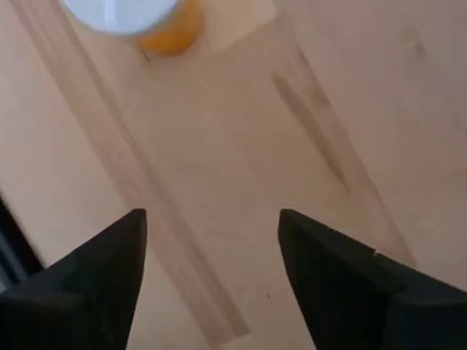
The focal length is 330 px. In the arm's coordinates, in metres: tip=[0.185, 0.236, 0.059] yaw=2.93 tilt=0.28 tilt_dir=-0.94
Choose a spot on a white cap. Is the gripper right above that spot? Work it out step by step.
White cap: pixel (121, 7)
Going straight down, the gripper lands at: (233, 178)
Error right in the image ≈ -0.031 m
Error up in the image ≈ 0.067 m
Image right, in the arm's axes = (cos(yaw), sin(yaw)) = (cos(2.93), sin(2.93)) = (-0.978, 0.210)
Image up, in the arm's axes = (-sin(yaw), cos(yaw)) = (-0.210, -0.978)
Move = error right * image right + error up * image up = -0.031 * (-0.978, 0.210) + 0.067 * (-0.210, -0.978) = (0.016, -0.072) m
Target = tip + move = (0.185, 0.236) + (0.016, -0.072) = (0.201, 0.164) m
Length of the move = sqrt(0.016^2 + (-0.072)^2) = 0.074 m
Lined up (within 0.02 m)? 0.074 >= 0.02, so no
